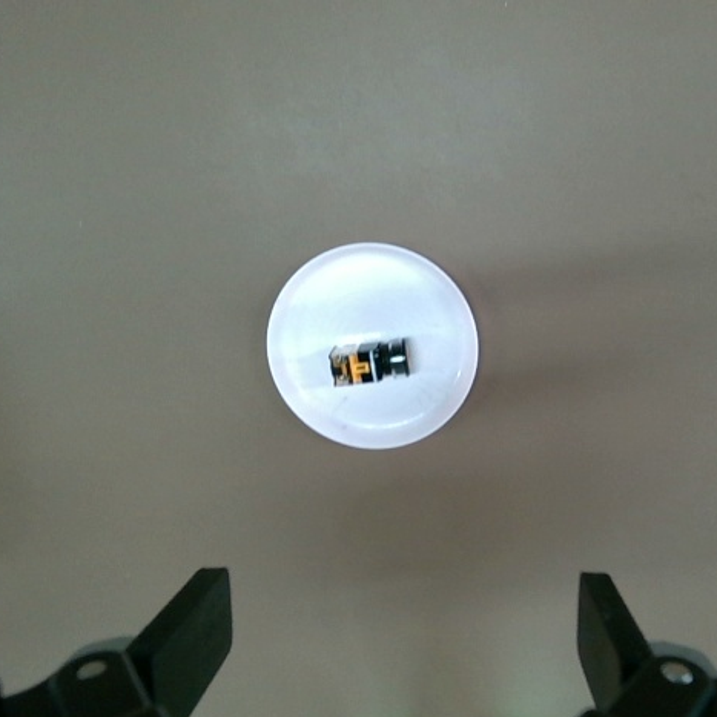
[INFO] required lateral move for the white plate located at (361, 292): Left.
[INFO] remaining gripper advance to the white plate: 367 millimetres.
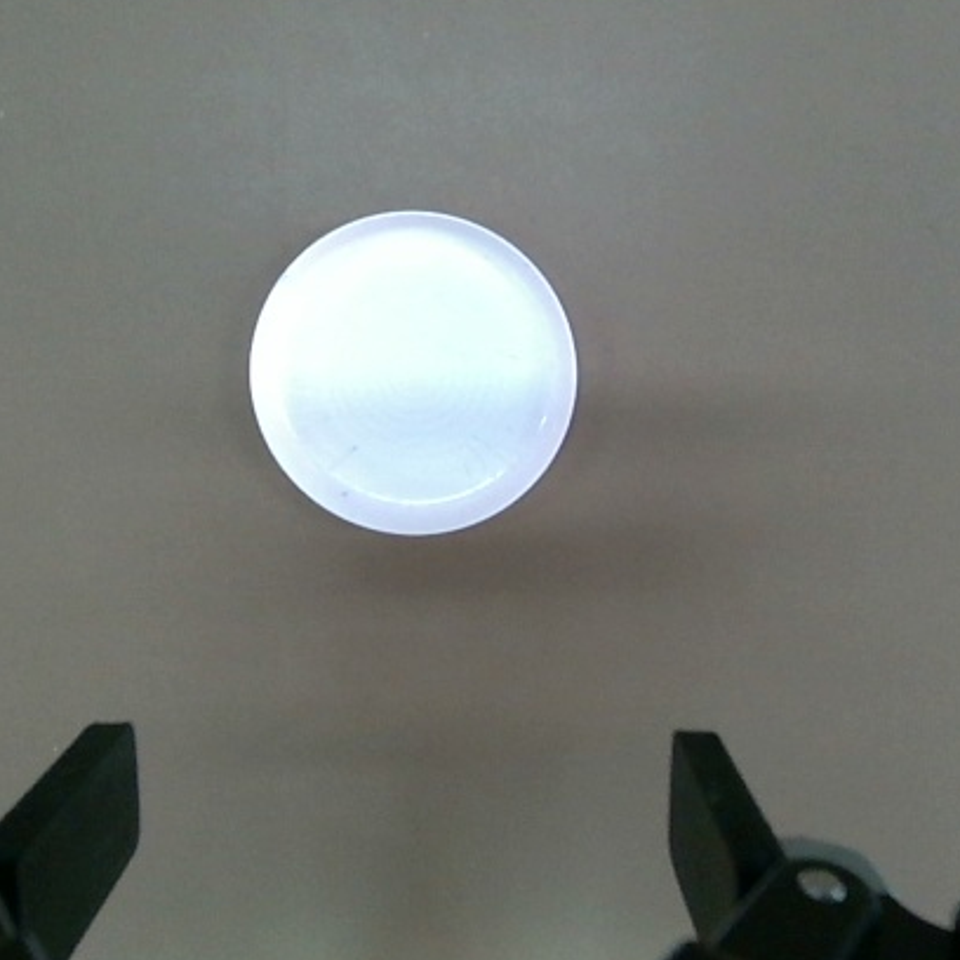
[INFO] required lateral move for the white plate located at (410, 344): Left.
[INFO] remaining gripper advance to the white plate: 370 millimetres.
